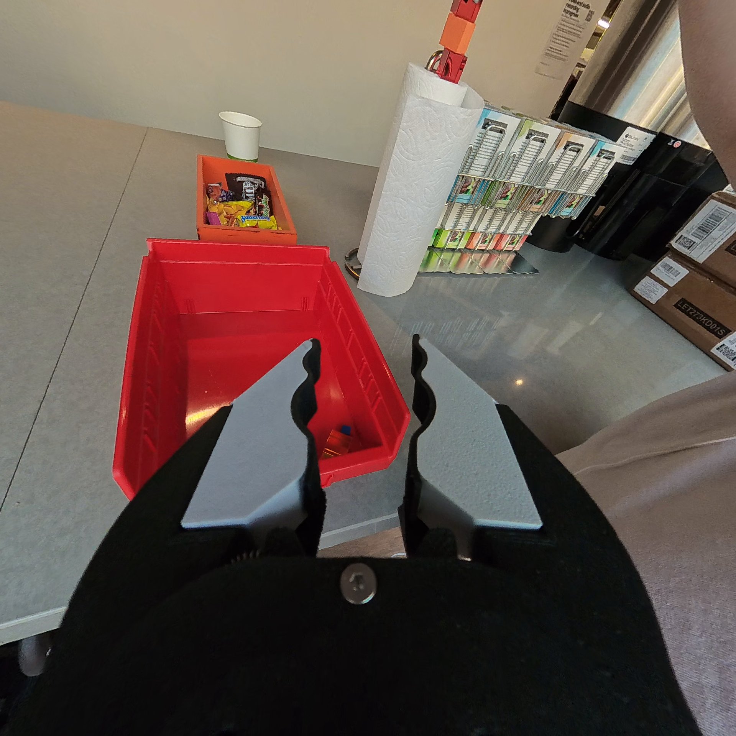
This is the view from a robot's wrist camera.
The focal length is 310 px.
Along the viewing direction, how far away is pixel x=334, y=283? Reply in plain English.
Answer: Pixel x=334, y=283 lies at roughly 406 millimeters from the camera.
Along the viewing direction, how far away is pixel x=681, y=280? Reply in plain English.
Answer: Pixel x=681, y=280 lies at roughly 739 millimeters from the camera.
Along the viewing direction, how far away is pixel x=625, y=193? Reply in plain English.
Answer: Pixel x=625, y=193 lies at roughly 889 millimeters from the camera.
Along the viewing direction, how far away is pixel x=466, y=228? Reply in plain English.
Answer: Pixel x=466, y=228 lies at roughly 699 millimeters from the camera.
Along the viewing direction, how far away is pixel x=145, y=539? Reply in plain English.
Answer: Pixel x=145, y=539 lies at roughly 60 millimeters from the camera.
